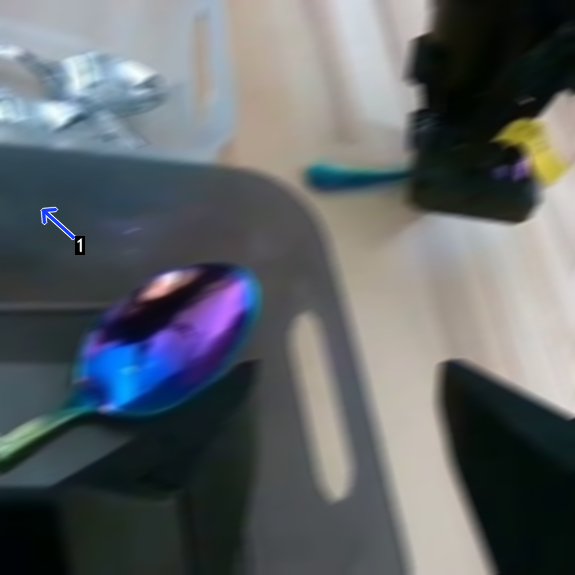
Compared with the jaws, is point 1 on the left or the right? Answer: left
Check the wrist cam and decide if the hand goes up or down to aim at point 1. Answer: up
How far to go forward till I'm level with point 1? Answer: 2 inches
